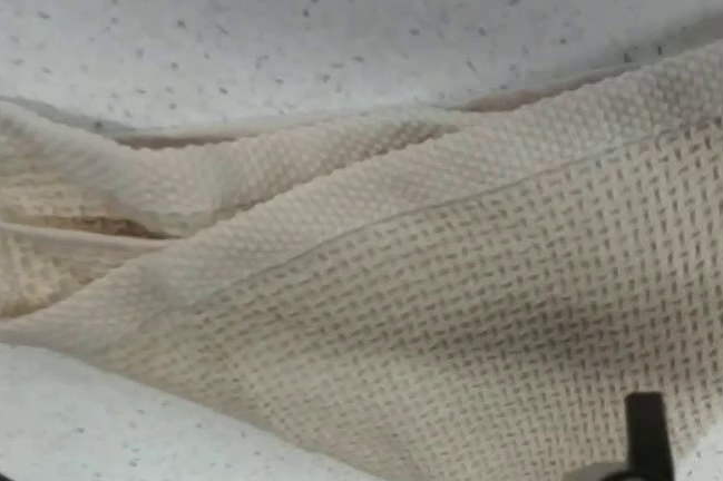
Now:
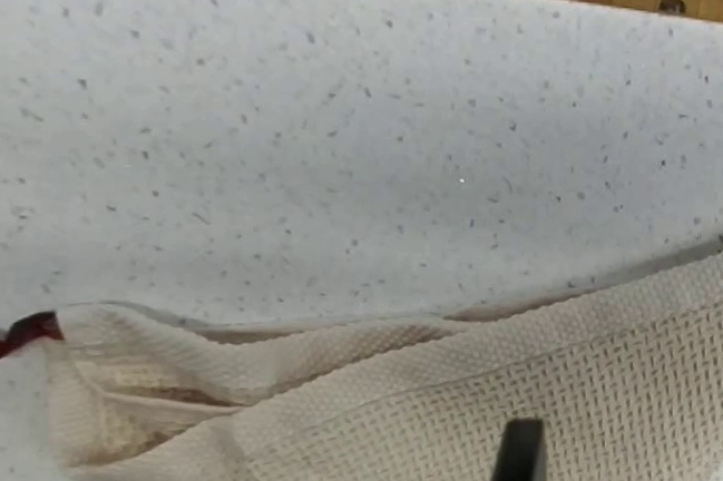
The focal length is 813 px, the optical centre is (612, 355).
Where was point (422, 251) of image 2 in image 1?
[411, 9]
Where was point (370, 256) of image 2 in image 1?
[338, 20]
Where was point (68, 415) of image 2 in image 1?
out of view
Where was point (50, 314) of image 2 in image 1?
out of view
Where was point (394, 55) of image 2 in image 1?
out of view
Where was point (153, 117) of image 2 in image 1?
out of view
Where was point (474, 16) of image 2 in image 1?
out of view
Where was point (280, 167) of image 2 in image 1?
out of view
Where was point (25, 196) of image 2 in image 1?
out of view
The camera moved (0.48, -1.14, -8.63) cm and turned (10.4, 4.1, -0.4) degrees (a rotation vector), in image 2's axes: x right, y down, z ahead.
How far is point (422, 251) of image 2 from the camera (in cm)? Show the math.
Match in image 1: (411, 9)
Lens distortion: small
Corrected for the turn = (411, 9) rotated by (-10.4, -4.1, 0.4) degrees = (363, 166)
Parallax in y = 166 - 251 = -85 px
Pixels from centre = 166 - 355 = -189 px
Depth = (focal length * move down - pixels from centre * move ahead) / parallax = (813 * (-1.14) - (-189) * (-8.63)) / (-85) = (-926.82 - 1631.07) / (-85) = -2557.89 / (-85) = 30.1 cm
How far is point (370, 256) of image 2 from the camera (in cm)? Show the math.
Match in image 1: (338, 20)
Lens distortion: small
Corrected for the turn = (338, 20) rotated by (-10.4, -4.1, 0.4) degrees = (291, 174)
Parallax in y = 174 - 256 = -82 px
Pixels from centre = 174 - 355 = -181 px
Depth = (focal length * move down - pixels from centre * move ahead) / parallax = (813 * (-1.14) - (-181) * (-8.63)) / (-82) = (-926.82 - 1562.03) / (-82) = -2488.85 / (-82) = 30.4 cm
